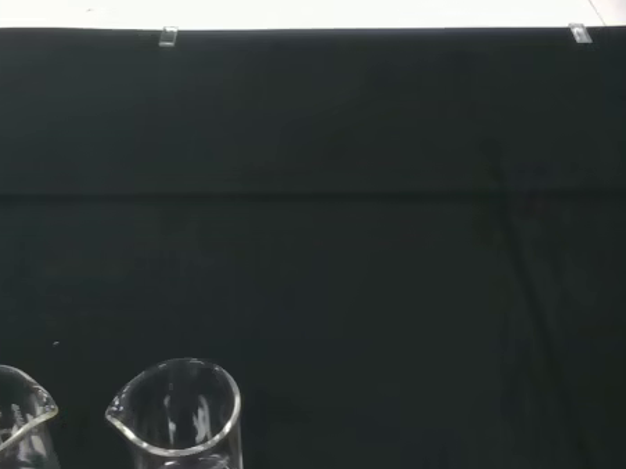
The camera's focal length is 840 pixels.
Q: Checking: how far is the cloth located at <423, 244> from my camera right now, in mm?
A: 722 millimeters from the camera.
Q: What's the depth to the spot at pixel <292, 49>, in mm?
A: Estimated at 981 millimeters.
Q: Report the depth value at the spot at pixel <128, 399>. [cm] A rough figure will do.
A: I'd estimate 49 centimeters.
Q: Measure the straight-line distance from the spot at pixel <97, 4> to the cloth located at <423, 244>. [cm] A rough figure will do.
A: Approximately 190 centimeters.
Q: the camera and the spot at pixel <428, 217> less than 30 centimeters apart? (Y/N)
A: N
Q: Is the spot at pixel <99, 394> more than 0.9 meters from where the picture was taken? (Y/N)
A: N
